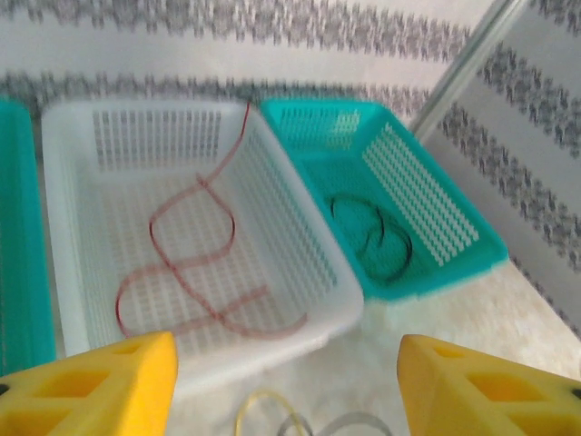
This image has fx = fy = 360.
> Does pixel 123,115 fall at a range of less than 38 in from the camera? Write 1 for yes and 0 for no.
1
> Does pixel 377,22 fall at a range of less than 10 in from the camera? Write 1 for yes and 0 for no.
0
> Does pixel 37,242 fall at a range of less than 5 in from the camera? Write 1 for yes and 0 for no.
0
